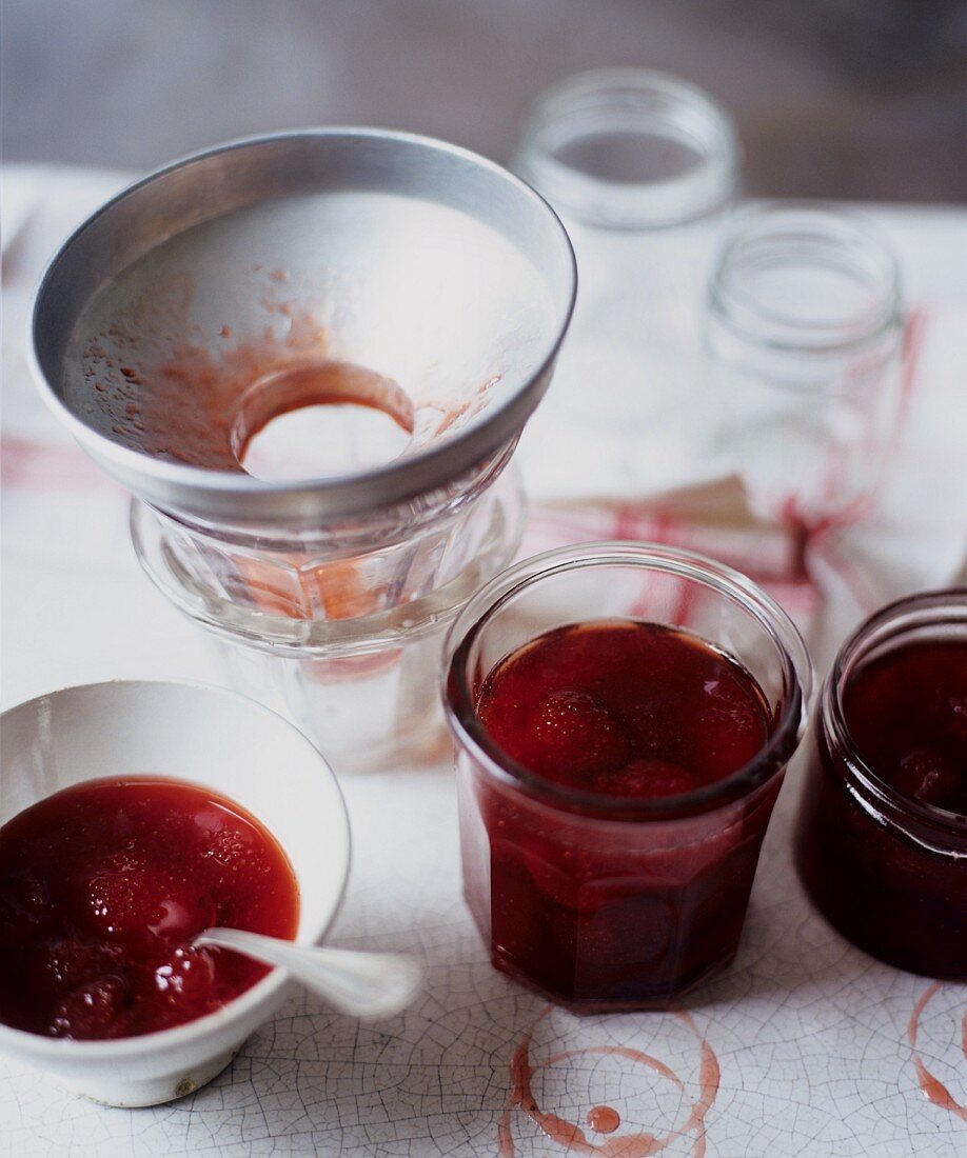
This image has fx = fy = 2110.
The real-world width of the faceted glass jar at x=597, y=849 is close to 77 millimetres.
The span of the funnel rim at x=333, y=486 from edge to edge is 118 millimetres.
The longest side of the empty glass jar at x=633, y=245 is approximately 145 millimetres.
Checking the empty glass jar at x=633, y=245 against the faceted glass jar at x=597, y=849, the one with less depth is the faceted glass jar.
